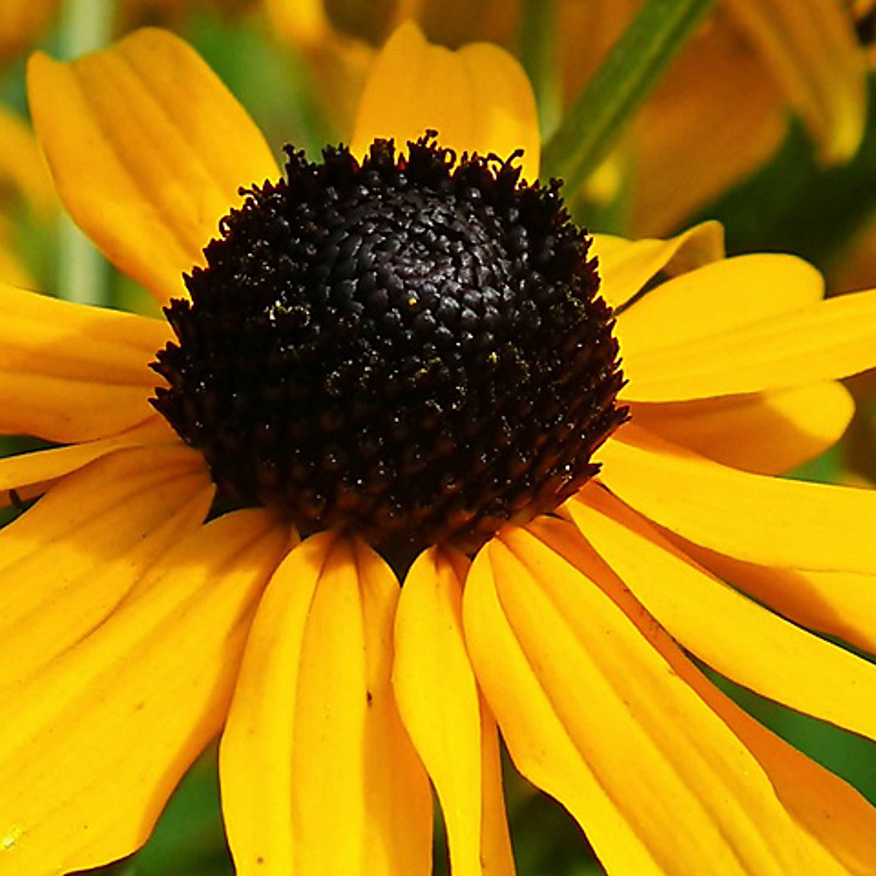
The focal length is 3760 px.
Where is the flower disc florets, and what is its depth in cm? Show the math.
Pixel: (396, 345)
Edge pixels: (156, 356), (615, 351)
Apparent size = sqrt((615 - 156)^2 + (356 - 351)^2) = 459 px
True size ≈ 1.9 cm
Distance = focal length * true size / apparent size = 3760 * 1.9 / 459 = 15.6 cm
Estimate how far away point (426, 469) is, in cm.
15.1
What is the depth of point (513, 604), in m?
0.15
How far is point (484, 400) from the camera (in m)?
0.15
